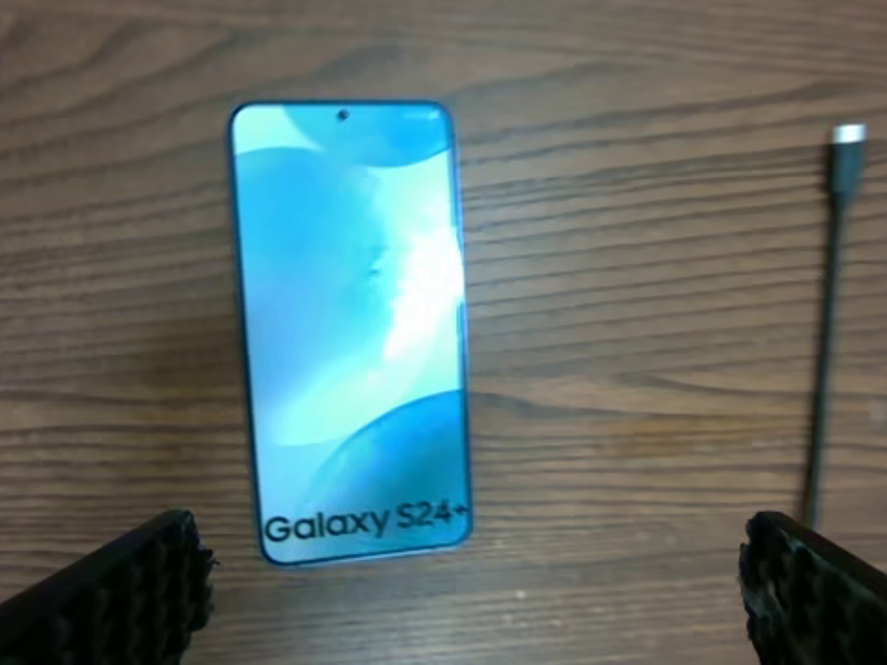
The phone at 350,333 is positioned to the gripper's left.
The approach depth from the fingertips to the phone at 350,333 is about 11 centimeters.
